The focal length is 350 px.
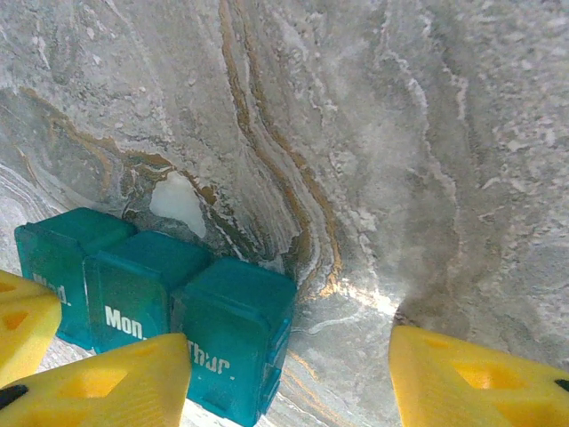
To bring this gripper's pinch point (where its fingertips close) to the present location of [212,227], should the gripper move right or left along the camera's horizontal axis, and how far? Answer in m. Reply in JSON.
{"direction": "left", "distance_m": 0.023}

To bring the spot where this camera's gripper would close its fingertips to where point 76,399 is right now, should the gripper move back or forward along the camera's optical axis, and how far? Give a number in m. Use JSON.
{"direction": "back", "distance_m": 0.034}

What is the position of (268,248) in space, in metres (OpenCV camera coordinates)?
(-0.005, 0.010, 0.101)

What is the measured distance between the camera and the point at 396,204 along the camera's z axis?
8.3cm

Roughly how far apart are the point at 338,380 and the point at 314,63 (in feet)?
0.30

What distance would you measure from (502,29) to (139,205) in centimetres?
10.7

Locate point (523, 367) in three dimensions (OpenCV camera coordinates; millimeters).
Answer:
(46, 30, 67)

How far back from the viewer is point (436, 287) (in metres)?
0.09

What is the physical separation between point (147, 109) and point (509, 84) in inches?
3.56

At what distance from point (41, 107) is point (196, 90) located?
0.06 metres

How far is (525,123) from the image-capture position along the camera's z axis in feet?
0.22

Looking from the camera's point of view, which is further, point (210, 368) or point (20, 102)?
point (20, 102)

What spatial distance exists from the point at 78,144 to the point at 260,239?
2.79 inches

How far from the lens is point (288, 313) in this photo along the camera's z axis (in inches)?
3.70

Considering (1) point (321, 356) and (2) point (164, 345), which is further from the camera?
(1) point (321, 356)

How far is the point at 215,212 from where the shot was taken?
0.10 meters

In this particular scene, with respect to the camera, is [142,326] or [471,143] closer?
[471,143]

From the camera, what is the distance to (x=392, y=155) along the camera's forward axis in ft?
0.26

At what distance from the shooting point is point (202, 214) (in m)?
0.10

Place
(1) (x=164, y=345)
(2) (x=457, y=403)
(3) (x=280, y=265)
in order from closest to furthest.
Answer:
(2) (x=457, y=403)
(1) (x=164, y=345)
(3) (x=280, y=265)

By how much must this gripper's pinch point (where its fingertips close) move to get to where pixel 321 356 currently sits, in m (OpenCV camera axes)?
(0.010, 0.009, 0.014)

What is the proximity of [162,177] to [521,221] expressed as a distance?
0.313 ft

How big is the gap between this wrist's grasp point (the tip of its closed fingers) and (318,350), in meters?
0.02

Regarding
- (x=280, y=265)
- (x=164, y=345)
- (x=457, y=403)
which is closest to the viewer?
(x=457, y=403)

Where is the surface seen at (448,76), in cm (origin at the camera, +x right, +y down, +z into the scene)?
(3.3, -2.8, 7.0)

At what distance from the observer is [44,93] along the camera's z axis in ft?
0.37

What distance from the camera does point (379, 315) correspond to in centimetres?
9.5
